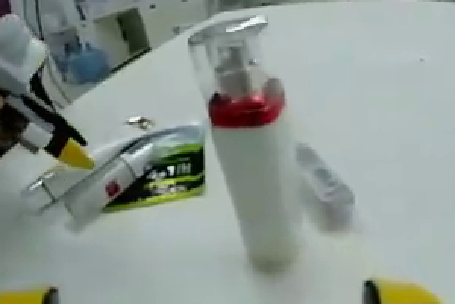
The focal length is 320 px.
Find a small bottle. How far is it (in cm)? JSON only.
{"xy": [246, 98], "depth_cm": 15.8}
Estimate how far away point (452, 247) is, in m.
0.174
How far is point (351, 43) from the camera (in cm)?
55.4
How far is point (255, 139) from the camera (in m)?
0.161
